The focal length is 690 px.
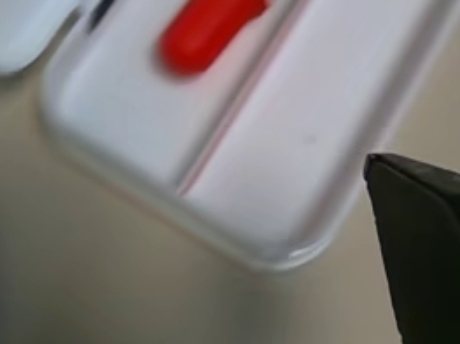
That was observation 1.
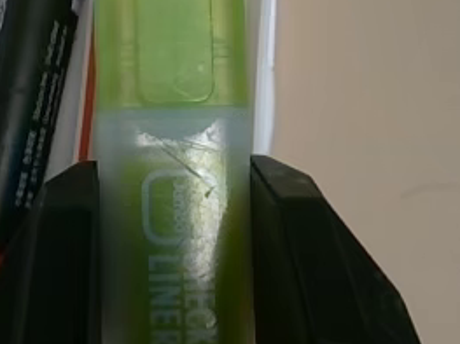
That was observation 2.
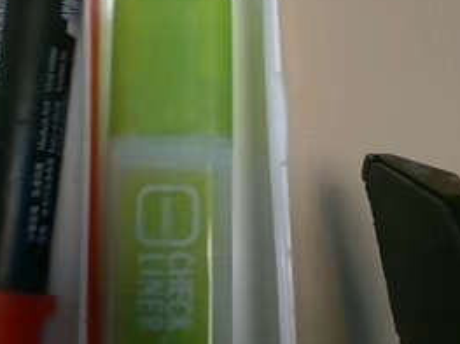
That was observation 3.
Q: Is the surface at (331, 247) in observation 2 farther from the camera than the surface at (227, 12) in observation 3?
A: No
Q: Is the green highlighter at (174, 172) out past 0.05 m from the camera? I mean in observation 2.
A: Yes
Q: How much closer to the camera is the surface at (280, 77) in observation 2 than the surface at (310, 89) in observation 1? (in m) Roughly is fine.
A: 0.03 m
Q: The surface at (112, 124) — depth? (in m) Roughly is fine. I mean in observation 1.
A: 0.18 m
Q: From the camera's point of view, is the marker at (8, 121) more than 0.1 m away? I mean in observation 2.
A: Yes
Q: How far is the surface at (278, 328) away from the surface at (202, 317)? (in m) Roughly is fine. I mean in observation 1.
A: 0.02 m
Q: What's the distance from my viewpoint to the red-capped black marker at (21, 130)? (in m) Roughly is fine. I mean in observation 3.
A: 0.13 m
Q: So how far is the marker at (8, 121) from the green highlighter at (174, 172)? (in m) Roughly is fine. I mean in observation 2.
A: 0.05 m
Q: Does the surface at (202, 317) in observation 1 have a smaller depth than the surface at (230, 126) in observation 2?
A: No
